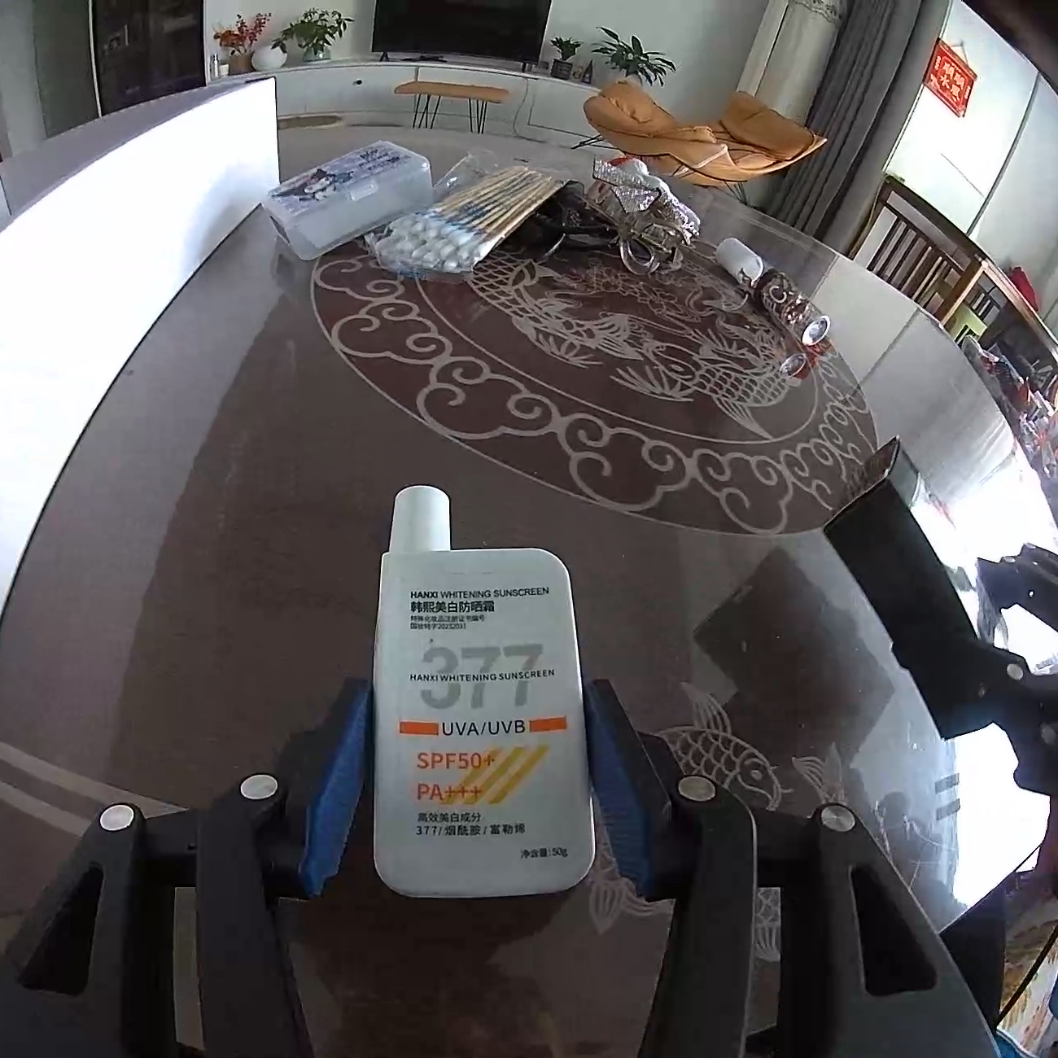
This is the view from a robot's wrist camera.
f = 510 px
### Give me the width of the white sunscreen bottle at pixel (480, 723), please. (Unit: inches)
Just about 1.9 inches.

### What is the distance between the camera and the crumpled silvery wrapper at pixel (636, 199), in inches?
Looks like 9.2 inches.

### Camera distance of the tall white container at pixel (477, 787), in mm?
The tall white container at pixel (477, 787) sits about 102 millimeters away.

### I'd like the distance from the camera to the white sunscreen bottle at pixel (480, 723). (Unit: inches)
Roughly 4.3 inches from the viewpoint.

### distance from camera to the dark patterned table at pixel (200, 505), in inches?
Around 5.9 inches.

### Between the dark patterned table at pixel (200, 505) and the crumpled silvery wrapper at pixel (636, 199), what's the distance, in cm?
I get 28.4 centimeters.

